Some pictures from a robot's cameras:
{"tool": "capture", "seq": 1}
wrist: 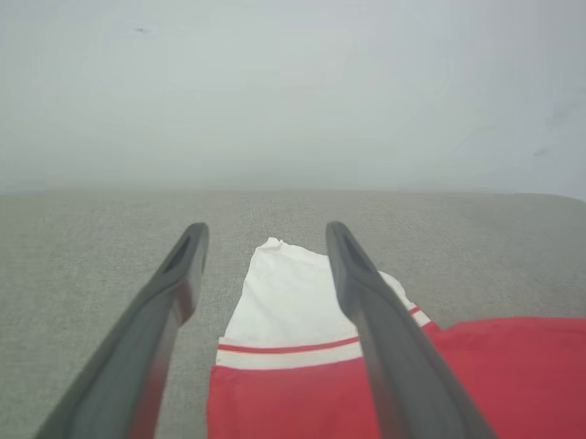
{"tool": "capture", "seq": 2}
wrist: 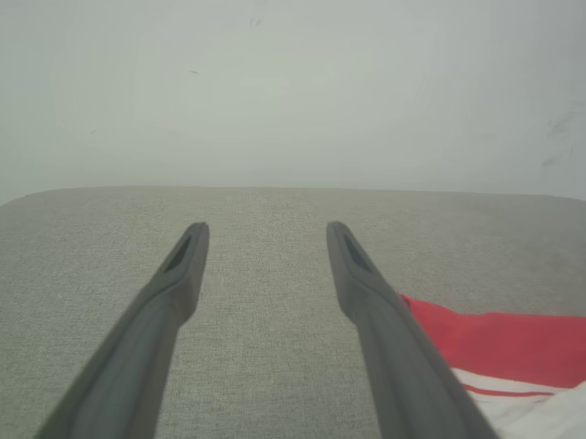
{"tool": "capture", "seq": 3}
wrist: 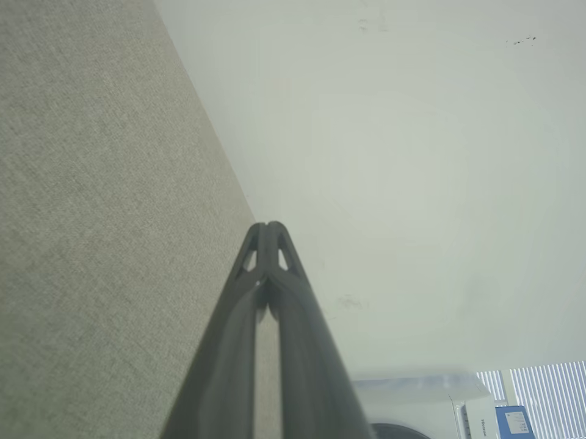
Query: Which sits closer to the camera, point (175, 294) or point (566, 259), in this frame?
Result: point (175, 294)
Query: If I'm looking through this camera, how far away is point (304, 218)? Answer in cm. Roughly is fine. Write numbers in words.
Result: seventy-four centimetres
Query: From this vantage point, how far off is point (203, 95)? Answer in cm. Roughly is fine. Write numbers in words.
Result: fifty-six centimetres
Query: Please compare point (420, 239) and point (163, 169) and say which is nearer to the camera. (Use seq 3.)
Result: point (163, 169)
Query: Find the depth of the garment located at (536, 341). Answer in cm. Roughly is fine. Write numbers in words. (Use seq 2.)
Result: twenty-six centimetres
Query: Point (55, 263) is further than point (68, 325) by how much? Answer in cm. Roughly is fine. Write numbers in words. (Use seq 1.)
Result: four centimetres
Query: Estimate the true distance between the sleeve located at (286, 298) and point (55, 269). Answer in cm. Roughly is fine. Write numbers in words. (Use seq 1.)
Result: twenty-one centimetres
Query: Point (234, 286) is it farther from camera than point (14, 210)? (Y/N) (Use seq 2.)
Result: N
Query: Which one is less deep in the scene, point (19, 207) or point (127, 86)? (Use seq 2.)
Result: point (19, 207)
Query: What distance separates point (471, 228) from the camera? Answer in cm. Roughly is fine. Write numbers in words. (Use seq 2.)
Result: forty-two centimetres
